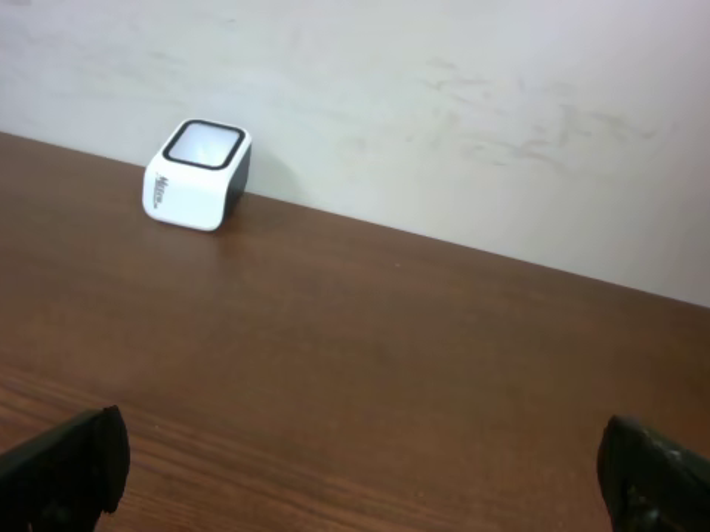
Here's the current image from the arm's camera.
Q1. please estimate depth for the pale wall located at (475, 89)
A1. The pale wall located at (475, 89) sits about 540mm away.

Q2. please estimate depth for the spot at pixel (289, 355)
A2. The spot at pixel (289, 355) sits about 375mm away.

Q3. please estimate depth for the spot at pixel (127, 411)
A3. The spot at pixel (127, 411) sits about 299mm away.

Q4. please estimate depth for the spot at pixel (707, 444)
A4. The spot at pixel (707, 444) sits about 383mm away.

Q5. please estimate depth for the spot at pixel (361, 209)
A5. The spot at pixel (361, 209) sits about 632mm away.

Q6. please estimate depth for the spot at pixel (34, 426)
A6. The spot at pixel (34, 426) sits about 276mm away.

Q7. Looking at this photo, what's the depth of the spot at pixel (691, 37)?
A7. Its depth is about 483mm.

